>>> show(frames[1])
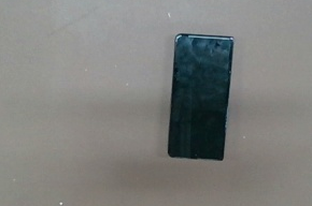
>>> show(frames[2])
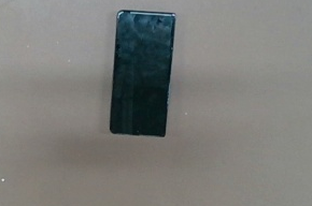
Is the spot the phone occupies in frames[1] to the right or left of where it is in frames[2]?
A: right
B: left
A
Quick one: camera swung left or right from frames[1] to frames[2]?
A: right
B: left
A
